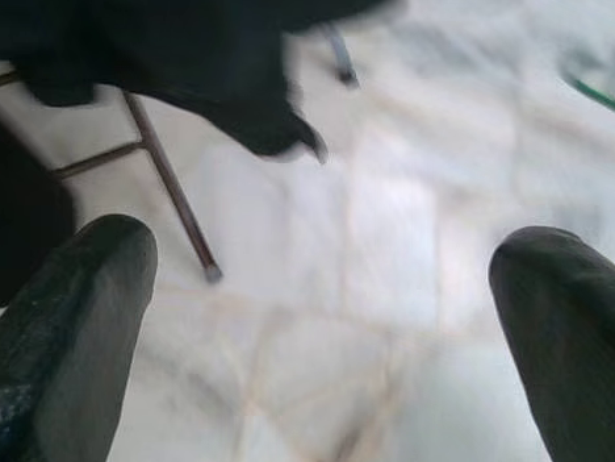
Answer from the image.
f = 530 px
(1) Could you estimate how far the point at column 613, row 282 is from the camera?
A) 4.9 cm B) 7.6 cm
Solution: B) 7.6 cm
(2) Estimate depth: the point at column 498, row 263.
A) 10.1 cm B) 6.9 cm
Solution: A) 10.1 cm
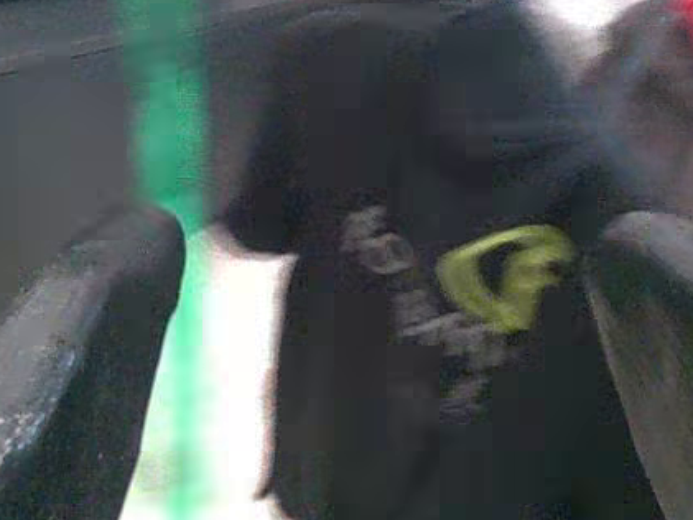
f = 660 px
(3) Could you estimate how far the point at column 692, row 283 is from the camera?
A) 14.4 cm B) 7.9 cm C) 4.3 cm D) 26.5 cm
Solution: B) 7.9 cm
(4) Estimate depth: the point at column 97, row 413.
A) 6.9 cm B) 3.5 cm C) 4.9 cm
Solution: A) 6.9 cm
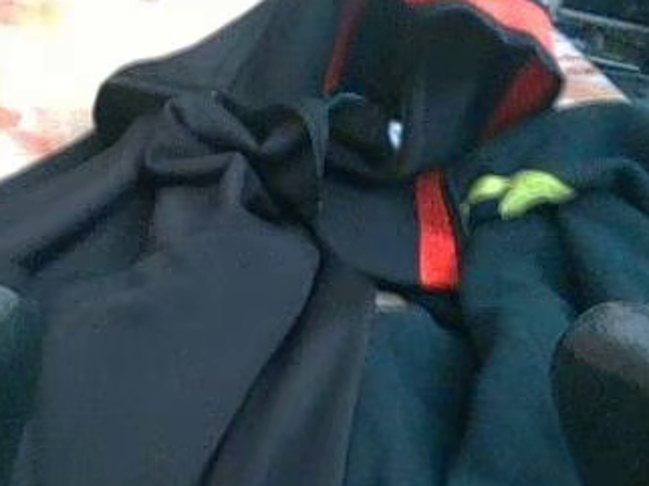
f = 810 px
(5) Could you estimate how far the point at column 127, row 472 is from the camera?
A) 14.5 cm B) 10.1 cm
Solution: A) 14.5 cm
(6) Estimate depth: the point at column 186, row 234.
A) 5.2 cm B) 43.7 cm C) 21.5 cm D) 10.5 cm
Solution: C) 21.5 cm
